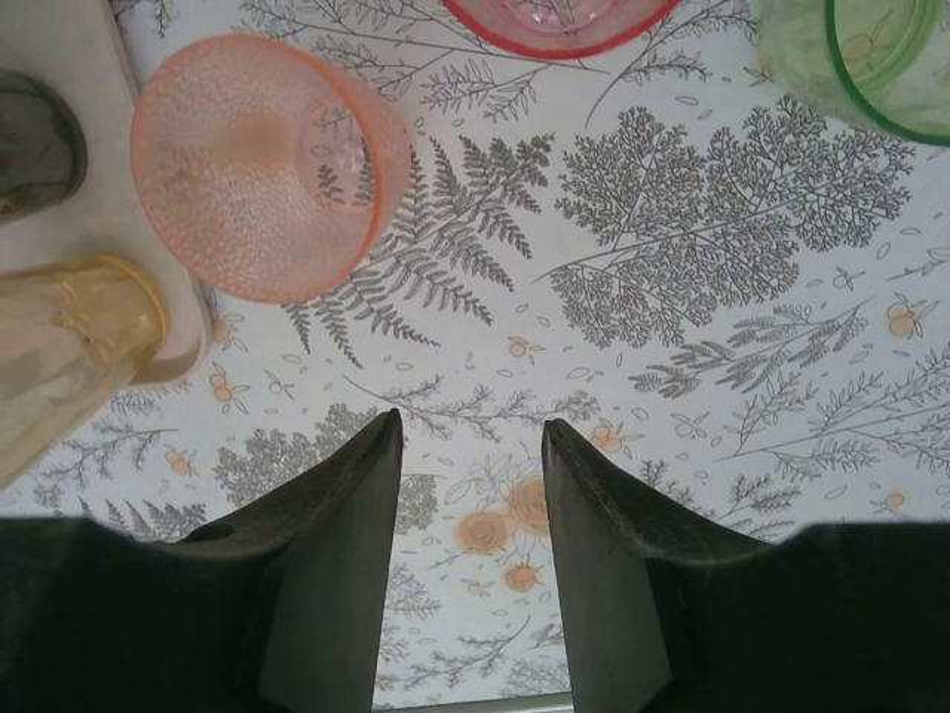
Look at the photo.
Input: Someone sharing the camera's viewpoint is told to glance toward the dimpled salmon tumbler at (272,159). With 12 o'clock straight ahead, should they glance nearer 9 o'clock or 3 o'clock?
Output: 9 o'clock.
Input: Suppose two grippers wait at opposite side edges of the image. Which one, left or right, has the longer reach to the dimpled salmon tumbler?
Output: Right.
